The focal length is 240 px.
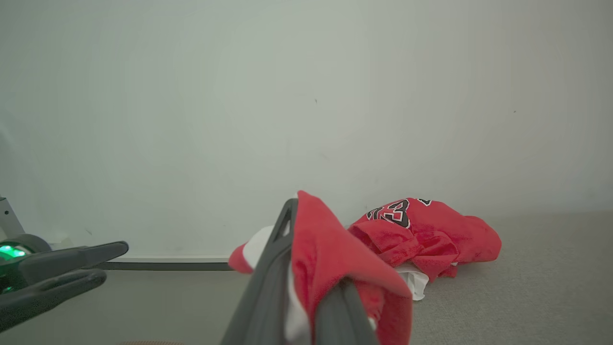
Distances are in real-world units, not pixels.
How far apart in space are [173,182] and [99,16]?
49.0cm

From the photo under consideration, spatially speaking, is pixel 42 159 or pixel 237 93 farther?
pixel 42 159

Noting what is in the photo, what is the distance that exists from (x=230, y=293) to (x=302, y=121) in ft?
2.110

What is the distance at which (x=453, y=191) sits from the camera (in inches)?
27.04

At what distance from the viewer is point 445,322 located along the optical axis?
28.4 cm

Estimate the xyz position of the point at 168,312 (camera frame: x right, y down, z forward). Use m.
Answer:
(-0.459, 0.402, 0.769)

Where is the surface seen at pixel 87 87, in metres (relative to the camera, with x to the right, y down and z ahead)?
(-0.653, -0.313, 0.671)

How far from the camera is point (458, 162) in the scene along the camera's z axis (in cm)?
65.2

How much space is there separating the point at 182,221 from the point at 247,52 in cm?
58.2

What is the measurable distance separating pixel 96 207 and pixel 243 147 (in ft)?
2.021

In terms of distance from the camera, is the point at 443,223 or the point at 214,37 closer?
the point at 443,223

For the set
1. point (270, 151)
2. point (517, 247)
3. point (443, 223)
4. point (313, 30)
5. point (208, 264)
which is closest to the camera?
point (443, 223)

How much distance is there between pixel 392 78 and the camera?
1.939ft

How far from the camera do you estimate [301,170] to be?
0.707 metres

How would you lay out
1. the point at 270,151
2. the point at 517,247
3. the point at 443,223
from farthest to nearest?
1. the point at 270,151
2. the point at 517,247
3. the point at 443,223

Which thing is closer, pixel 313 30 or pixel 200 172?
pixel 313 30

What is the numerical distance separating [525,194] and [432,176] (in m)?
0.287

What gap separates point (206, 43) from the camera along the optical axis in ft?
1.972

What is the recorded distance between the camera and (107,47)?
62.3cm

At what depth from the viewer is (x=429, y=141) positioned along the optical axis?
2.098 feet

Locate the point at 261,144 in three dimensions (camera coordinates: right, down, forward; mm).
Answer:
(-129, -139, 689)

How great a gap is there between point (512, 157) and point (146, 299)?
1.260m

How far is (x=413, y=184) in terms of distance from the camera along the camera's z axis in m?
0.691
